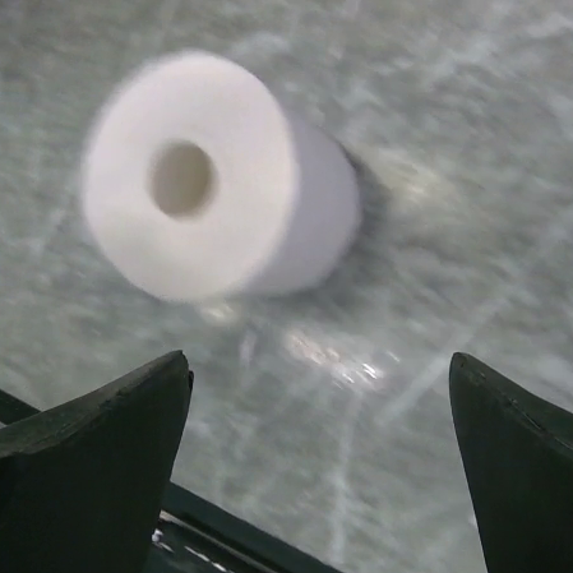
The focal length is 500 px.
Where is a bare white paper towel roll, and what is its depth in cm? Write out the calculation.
Location: (216, 197)
Edges: (136, 285), (283, 109)
Apparent size = √((283 − 136)² + (285 − 109)²) = 229 px
Physical size ≈ 10.6 cm
Distance = focal length × physical size ÷ apparent size = 500 × 10.6 ÷ 229 = 23.1 cm
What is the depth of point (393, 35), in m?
0.293
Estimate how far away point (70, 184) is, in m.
0.373
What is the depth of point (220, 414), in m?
0.345
